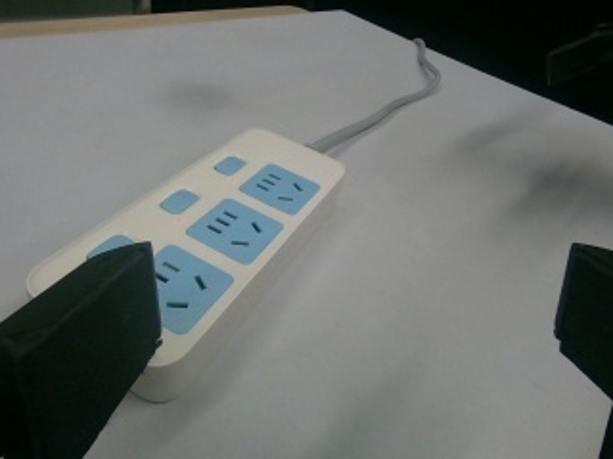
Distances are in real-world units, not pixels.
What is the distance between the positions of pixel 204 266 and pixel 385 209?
0.473ft

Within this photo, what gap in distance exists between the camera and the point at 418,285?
0.757ft

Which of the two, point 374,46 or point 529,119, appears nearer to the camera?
point 529,119

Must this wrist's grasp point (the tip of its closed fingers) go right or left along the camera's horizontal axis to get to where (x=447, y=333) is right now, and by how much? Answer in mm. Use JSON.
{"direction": "right", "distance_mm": 59}

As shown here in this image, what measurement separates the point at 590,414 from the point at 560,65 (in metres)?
0.237

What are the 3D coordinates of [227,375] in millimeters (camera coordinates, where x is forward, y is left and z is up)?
(173, 33, -61)

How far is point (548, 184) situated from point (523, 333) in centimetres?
18.3

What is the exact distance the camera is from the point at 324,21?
56.5cm

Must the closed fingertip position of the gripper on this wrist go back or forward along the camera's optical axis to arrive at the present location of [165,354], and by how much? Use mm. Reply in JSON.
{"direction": "forward", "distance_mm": 32}

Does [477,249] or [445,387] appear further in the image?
[477,249]

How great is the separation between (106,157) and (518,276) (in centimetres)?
26.8

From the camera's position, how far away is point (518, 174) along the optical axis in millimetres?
348

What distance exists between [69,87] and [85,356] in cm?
32.5

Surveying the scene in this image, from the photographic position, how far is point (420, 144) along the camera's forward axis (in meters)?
0.358

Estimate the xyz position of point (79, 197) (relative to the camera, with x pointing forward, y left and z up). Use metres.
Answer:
(0.236, 0.127, 0.018)

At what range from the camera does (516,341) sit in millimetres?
212

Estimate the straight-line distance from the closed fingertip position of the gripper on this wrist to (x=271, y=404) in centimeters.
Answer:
8.7

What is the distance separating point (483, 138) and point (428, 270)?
8.15 inches

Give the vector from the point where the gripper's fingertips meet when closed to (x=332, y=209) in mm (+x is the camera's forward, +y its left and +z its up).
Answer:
(146, -3, 20)

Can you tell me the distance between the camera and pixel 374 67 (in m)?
0.470

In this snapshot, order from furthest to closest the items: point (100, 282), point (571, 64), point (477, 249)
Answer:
point (571, 64) > point (477, 249) > point (100, 282)

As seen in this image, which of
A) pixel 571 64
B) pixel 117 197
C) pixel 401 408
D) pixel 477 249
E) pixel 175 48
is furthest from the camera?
pixel 175 48

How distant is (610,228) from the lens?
31.1cm

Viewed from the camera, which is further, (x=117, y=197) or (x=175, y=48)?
(x=175, y=48)

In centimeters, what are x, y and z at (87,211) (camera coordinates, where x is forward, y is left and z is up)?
(22.8, 11.9, 1.0)

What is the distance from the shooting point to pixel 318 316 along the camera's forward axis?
0.204 m

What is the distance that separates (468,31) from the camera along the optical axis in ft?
2.018
